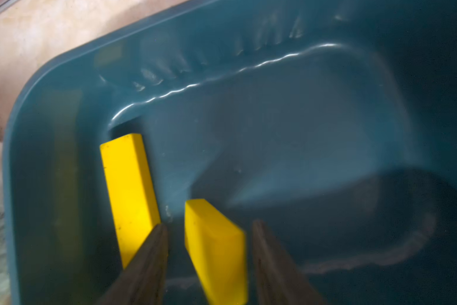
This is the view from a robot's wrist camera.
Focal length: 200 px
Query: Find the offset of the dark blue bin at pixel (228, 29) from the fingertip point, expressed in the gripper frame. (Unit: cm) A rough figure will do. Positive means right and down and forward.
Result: [+1, -8, +6]
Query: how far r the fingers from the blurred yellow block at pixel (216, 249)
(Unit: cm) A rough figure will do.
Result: 1
